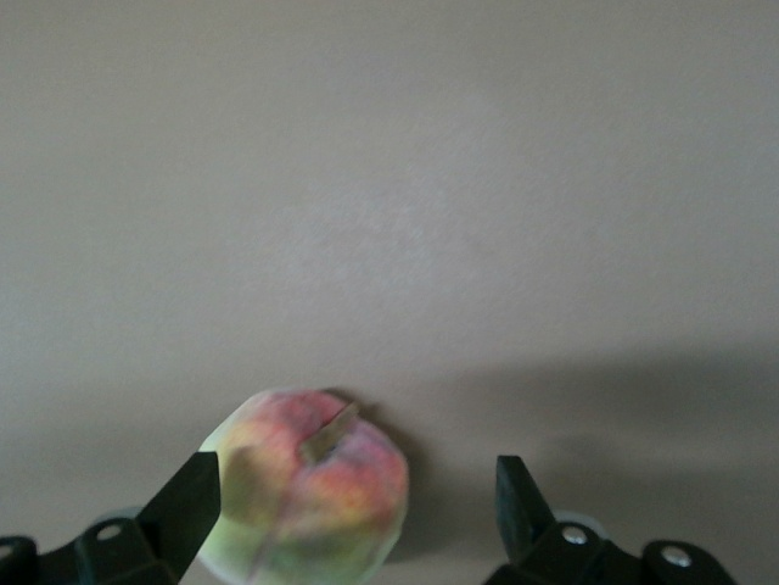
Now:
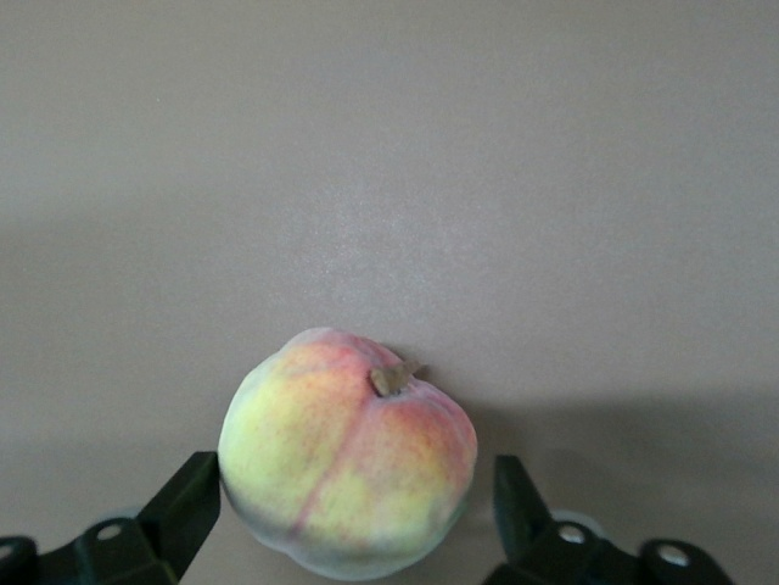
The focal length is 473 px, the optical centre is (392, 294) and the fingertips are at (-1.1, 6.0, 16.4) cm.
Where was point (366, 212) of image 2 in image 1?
[315, 263]
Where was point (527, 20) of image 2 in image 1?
[448, 79]
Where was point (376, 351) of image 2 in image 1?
[315, 408]
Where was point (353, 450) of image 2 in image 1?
[287, 517]
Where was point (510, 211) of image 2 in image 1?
[440, 258]
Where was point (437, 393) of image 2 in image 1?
[372, 438]
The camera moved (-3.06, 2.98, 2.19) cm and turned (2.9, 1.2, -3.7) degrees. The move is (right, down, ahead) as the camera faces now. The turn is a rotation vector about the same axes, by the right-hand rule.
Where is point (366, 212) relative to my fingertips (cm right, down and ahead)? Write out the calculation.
Same point in image 1: (315, 263)
Lens distortion: small
Without the rotation = (315, 263) rotated by (-2.9, -1.2, 3.7) degrees = (306, 282)
Parallax in y = 282 - 212 = 70 px
Pixels from centre = 282 - 294 = -12 px
Depth = (focal length * move down - pixels from centre * move ahead) / parallax = (473 * 2.98 - (-12) * 2.19) / 70 = (1409.54 - (-26.28)) / 70 = 1435.82 / 70 = 20.5 cm
Right of the camera = (x - centre x) * depth / focal length = (366 - 392) * 20.5 / 473 = -1.1 cm
Down from the camera = (y - centre y) * depth / focal length = (212 - 294) * 20.5 / 473 = -3.6 cm
From the fingertips = (right, down, depth) - fingertips = (-1.1, -3.6, 20.5) - (-1.1, 6.0, 16.4) = (0.0, -9.6, 4.1) cm
Is that point where the fingertips would close? no
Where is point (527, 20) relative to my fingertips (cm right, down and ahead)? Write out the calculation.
Same point in image 1: (448, 79)
Lens distortion: small
Without the rotation = (448, 79) rotated by (-2.9, -1.2, 3.7) degrees = (450, 111)
Parallax in y = 111 - 20 = 91 px
Pixels from centre = 111 - 294 = -183 px
Depth = (focal length * move down - pixels from centre * move ahead) / parallax = (473 * 2.98 - (-183) * 2.19) / 91 = (1409.54 - (-400.77)) / 91 = 1810.31 / 91 = 19.9 cm
Right of the camera: about 5.8 cm
Down from the camera: about -11.7 cm
From the fingertips = (right, down, depth) - fingertips = (5.8, -11.7, 19.9) - (-1.1, 6.0, 16.4) = (6.9, -17.7, 3.5) cm
Is that point where the fingertips would close? no
